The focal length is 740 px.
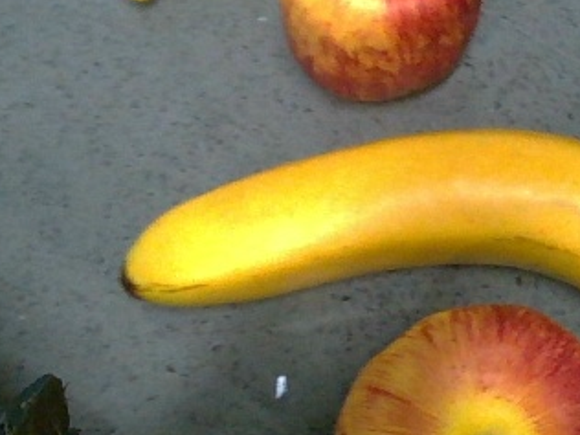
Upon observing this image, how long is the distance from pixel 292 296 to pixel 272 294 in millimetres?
17

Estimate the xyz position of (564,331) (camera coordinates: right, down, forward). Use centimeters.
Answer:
(6.2, 2.6, 16.3)

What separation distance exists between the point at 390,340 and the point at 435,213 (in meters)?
0.046

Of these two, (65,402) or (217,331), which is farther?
(217,331)

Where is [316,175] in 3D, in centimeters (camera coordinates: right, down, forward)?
(0.8, -1.2, 21.7)

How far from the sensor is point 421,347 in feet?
0.532

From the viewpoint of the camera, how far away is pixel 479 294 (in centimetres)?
23.0

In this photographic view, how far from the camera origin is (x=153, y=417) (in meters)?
0.231

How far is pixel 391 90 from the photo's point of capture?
0.805 feet

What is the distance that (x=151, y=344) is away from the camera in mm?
242

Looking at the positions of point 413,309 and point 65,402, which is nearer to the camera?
point 65,402

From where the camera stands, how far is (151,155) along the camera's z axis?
0.900ft

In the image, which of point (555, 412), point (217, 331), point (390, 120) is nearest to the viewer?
point (555, 412)

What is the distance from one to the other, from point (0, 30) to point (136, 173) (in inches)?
4.11

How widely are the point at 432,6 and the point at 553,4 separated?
0.080 metres

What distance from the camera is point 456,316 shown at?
167 mm

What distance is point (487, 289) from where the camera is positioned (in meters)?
0.230

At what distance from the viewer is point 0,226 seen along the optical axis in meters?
0.272

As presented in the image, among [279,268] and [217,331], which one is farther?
[217,331]

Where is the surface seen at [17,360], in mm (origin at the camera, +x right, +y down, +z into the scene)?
(-92, 49, 247)

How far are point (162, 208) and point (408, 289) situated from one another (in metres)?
0.092

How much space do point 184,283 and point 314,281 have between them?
3.9 centimetres

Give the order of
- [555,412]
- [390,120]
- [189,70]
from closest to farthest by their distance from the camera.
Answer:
[555,412] → [390,120] → [189,70]
